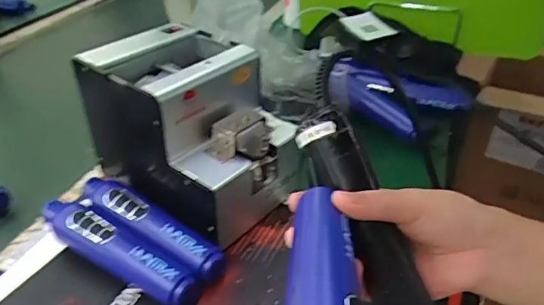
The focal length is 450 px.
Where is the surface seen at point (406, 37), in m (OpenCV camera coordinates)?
(0.185, -0.159, 0.625)

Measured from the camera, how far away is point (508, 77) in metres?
1.102

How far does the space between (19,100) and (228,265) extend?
0.705 metres

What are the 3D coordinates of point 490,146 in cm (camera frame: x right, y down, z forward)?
(50.3, -1.3, 104.2)

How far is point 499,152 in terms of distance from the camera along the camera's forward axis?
1.049 m

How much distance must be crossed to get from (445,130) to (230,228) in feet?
0.968

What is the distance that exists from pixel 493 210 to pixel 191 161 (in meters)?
0.233

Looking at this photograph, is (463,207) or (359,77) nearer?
(463,207)

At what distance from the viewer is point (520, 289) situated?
31.0cm

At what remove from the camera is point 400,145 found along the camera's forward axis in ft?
1.697

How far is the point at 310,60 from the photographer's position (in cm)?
53.2

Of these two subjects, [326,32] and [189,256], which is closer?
[189,256]

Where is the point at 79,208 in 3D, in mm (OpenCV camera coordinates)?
(-176, 51, 414)

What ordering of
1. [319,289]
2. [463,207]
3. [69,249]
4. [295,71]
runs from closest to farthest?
[319,289], [463,207], [69,249], [295,71]

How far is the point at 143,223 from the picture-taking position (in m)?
0.404

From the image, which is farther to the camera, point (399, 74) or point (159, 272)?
point (399, 74)

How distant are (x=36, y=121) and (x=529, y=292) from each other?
90.1cm

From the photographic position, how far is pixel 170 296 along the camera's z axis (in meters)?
0.355

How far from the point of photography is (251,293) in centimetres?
37.5

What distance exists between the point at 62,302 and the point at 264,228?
18.3 cm

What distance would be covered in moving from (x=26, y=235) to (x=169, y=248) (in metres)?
0.161

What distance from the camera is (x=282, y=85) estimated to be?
0.541 meters

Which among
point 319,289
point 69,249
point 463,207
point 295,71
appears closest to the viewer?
point 319,289
